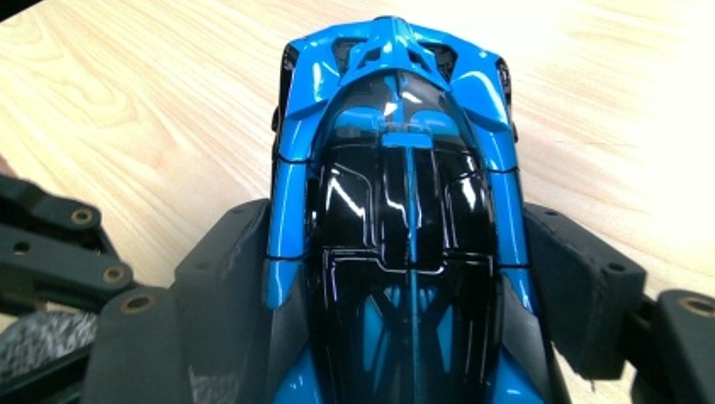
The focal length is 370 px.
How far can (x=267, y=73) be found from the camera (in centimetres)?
26.5

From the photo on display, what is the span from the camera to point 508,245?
0.081 meters

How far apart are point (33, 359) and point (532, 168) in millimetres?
214

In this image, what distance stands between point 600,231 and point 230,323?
179 millimetres

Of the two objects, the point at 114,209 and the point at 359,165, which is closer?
the point at 359,165

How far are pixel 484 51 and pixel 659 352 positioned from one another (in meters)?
0.073

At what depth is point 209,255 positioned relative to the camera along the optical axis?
6.4cm

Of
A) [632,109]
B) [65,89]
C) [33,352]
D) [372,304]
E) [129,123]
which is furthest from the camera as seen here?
[65,89]

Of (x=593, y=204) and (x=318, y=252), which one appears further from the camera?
(x=593, y=204)

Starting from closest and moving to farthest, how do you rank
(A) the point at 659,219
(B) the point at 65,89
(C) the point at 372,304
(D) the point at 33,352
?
(C) the point at 372,304
(D) the point at 33,352
(A) the point at 659,219
(B) the point at 65,89

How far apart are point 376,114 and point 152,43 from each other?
0.989ft

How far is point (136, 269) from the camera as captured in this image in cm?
19.4

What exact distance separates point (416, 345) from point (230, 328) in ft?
0.114

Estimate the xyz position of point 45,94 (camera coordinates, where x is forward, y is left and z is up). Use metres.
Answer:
(0.283, 0.242, 0.084)

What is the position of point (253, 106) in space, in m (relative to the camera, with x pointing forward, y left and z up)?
(0.249, 0.070, 0.065)

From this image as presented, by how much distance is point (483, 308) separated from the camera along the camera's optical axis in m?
0.074

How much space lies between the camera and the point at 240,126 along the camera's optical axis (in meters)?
0.241

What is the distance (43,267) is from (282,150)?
76 mm

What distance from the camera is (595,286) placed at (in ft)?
0.214

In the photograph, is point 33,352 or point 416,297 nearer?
point 416,297

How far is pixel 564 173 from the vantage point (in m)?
0.196

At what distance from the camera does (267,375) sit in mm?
67

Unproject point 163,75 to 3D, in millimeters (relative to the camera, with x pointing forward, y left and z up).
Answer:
(278, 147, 96)
